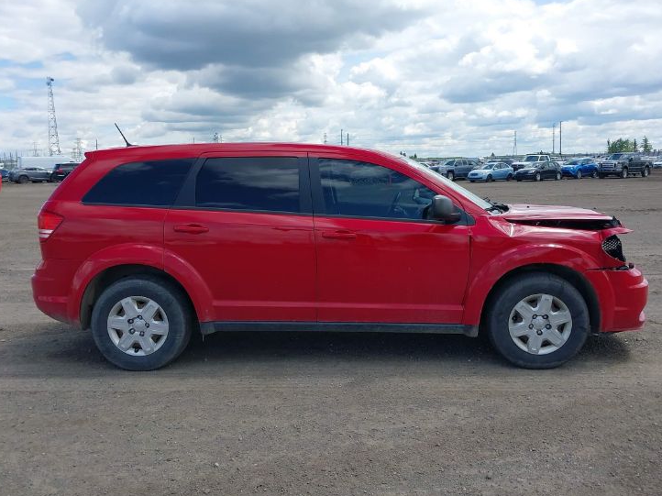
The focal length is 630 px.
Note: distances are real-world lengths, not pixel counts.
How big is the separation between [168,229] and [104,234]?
51 centimetres

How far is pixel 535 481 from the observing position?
3.28 m

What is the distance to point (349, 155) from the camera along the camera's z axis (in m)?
5.08

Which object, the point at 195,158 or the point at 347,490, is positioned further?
the point at 195,158

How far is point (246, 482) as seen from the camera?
3328 mm

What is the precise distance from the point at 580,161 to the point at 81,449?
169 ft

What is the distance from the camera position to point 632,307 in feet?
16.1

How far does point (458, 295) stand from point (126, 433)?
2.58 m

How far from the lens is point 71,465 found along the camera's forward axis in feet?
11.7

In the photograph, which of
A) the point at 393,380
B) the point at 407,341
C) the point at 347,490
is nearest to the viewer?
the point at 347,490

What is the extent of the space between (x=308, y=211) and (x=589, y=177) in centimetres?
5025

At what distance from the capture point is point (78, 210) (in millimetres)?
5101

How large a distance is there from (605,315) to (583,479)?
1923 millimetres

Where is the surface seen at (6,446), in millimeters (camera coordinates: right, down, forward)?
(-1926, 1183, 3809)

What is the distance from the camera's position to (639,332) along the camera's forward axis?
5863 millimetres

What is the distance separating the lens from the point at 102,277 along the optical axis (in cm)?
517

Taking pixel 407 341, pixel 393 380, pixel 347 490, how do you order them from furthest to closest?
pixel 407 341
pixel 393 380
pixel 347 490

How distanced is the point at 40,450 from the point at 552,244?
378 centimetres

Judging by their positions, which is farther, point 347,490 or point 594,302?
point 594,302

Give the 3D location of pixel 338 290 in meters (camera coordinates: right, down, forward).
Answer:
(0.06, 0.33, 4.96)

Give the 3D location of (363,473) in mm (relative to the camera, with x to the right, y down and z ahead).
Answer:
(176, 1214, 3400)

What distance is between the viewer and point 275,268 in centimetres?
494

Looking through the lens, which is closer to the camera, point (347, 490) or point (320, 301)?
point (347, 490)
